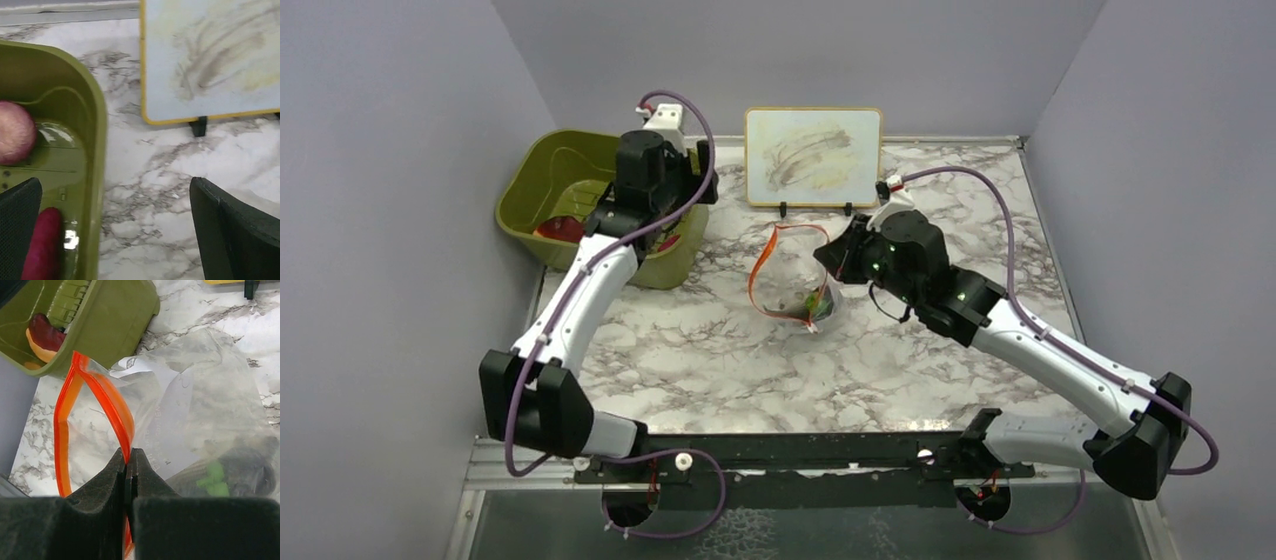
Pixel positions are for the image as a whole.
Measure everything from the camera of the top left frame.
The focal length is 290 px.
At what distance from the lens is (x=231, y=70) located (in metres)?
0.40

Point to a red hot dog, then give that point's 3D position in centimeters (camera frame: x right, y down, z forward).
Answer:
[42,255], at (-10.1, 11.9, 29.5)

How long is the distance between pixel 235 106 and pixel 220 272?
13.97 inches

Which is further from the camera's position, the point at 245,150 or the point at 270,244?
the point at 245,150

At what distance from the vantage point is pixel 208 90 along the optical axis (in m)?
0.41

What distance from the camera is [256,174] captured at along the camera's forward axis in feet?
1.44

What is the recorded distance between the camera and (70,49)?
45.8 cm

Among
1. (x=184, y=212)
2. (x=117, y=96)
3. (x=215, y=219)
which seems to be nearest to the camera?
(x=215, y=219)

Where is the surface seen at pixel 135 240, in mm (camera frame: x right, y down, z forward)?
(-6, 132, 381)

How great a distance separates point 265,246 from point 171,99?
1.114ft

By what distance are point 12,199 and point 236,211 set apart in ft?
0.27

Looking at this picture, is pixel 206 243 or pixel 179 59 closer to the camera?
pixel 206 243

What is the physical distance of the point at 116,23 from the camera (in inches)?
19.17

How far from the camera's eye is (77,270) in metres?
0.33

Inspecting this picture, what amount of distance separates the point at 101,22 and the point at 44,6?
95 millimetres

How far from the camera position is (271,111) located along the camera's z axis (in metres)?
0.45

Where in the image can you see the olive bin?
(92, 124)

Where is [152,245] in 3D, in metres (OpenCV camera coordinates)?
(0.016, 0.139, 0.382)

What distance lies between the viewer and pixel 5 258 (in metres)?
0.10
